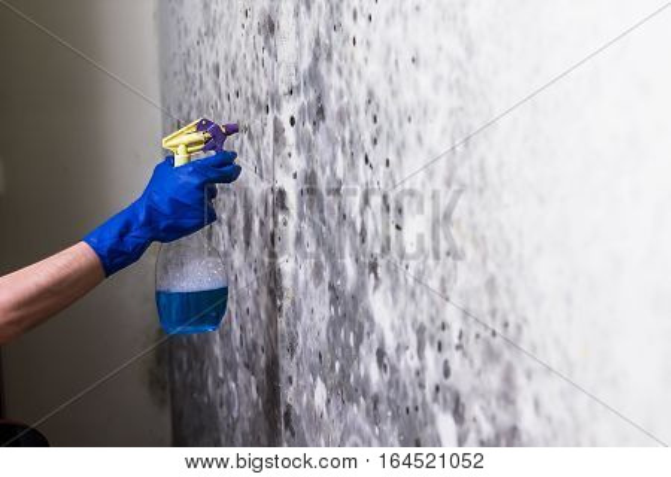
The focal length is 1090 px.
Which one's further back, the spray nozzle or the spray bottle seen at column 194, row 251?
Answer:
the spray bottle
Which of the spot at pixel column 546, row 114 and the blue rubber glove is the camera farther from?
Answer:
the blue rubber glove
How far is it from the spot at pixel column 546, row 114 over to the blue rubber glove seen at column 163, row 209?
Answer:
0.50 m
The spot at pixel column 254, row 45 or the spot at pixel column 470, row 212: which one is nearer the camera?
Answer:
the spot at pixel column 470, row 212
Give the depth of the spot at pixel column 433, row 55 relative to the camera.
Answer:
1.09 m
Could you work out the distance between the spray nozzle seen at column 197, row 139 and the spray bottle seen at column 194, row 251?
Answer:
0.23 m
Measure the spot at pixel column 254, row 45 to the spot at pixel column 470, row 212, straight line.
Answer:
0.55 m
